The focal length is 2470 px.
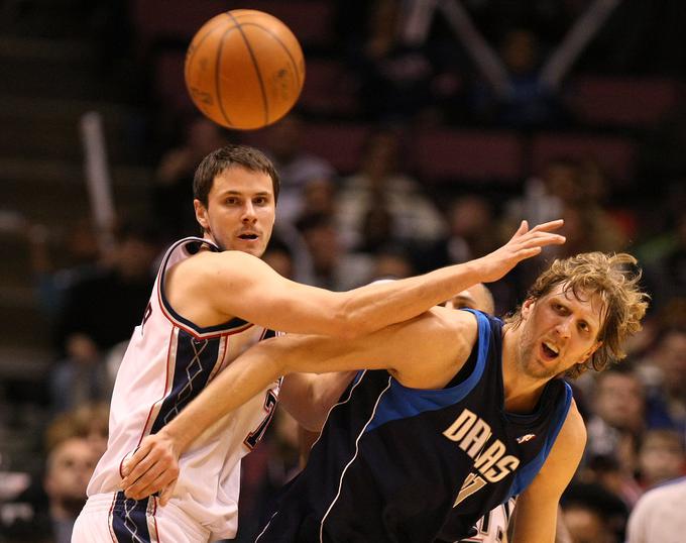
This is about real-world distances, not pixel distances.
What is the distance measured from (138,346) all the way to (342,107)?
48.0 feet

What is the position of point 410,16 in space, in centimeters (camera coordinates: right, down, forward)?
(65, -248, 2405)

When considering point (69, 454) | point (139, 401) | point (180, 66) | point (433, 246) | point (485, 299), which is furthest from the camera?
point (180, 66)

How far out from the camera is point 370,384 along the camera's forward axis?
29.3 ft

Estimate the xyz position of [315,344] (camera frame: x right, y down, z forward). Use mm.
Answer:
(-96, 253, 8562)

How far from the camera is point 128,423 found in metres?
8.36

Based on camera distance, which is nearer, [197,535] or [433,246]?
[197,535]

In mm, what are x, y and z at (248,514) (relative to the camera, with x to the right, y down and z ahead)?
(-576, 1482, 15109)

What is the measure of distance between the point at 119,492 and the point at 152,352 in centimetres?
49

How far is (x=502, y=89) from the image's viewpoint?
2356 cm

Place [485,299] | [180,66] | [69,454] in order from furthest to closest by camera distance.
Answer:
[180,66], [69,454], [485,299]

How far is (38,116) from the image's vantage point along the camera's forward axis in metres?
23.4

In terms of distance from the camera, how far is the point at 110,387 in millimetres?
16812

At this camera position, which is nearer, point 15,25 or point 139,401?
point 139,401

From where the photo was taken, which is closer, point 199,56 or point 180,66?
point 199,56

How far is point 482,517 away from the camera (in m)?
9.61

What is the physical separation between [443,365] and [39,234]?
42.4 ft

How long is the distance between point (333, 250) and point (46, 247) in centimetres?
376

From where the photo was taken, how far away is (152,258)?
18.8 metres

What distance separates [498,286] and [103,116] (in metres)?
6.77

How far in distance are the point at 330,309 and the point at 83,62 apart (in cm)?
1735

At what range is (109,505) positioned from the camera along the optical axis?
8.38 m

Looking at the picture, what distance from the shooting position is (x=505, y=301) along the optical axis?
1805 centimetres
